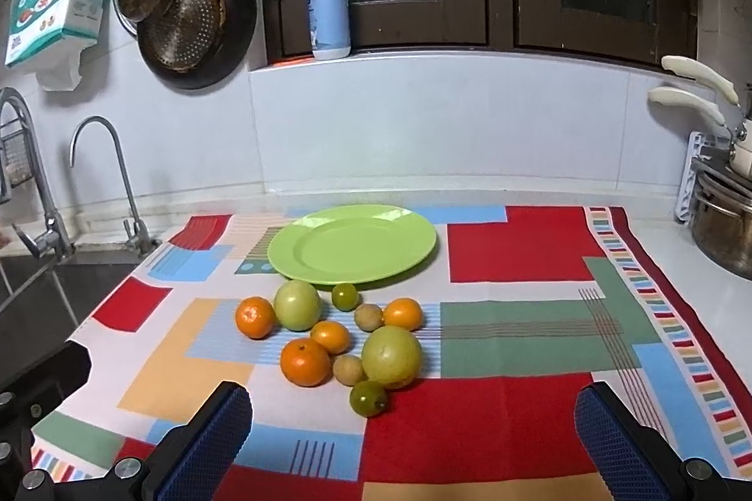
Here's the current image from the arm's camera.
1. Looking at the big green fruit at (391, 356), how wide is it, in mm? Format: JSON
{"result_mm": 48}
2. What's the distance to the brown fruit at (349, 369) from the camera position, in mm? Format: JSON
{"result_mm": 306}
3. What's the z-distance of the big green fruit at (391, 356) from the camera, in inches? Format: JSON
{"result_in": 11.6}
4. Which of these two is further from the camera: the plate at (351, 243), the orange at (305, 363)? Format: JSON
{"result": "plate"}
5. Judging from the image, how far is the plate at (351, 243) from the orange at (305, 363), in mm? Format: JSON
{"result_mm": 247}
